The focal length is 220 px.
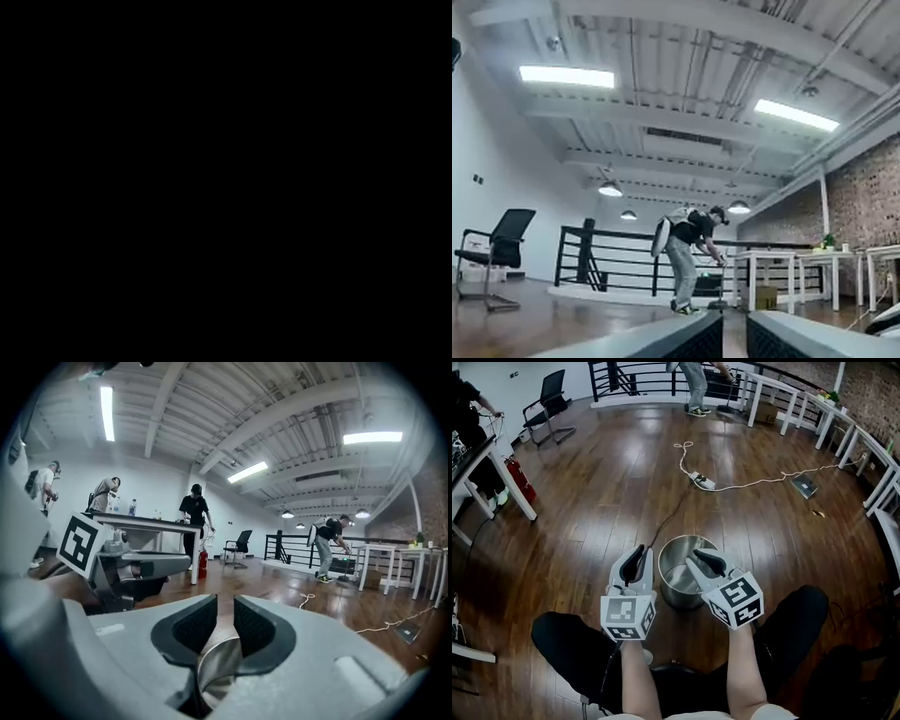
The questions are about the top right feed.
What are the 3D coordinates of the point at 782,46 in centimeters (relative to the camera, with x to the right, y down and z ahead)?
(98.8, -139.3, 187.4)

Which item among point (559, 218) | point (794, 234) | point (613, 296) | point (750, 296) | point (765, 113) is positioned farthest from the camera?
point (559, 218)

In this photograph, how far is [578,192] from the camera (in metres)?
6.159

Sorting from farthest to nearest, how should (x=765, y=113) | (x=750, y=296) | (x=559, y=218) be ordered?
1. (x=559, y=218)
2. (x=765, y=113)
3. (x=750, y=296)

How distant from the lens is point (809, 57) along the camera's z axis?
1.882 meters

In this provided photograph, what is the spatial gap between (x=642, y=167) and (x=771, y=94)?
3383 mm

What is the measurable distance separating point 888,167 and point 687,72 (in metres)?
3.187

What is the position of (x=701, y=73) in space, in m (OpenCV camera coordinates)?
(0.303, -1.459, 2.885)

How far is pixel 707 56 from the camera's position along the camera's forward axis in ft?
8.535

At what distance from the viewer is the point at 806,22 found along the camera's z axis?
1.828 metres

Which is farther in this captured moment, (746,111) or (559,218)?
(559,218)

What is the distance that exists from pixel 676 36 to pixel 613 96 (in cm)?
153.9

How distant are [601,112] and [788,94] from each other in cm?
292.2

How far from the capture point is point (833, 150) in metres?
3.443

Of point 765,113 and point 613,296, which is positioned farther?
point 765,113

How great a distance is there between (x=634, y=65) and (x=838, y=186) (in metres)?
3.835

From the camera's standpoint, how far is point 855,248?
2502 millimetres

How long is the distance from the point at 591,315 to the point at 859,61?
13.330 ft

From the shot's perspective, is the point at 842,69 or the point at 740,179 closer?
the point at 842,69

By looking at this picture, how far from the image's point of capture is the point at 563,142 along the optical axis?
5.092 meters

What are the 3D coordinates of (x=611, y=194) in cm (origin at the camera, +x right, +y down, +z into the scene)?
(-145.1, 31.9, 495.7)

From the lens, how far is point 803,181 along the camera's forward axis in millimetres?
4288

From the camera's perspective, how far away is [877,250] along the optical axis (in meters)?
1.603
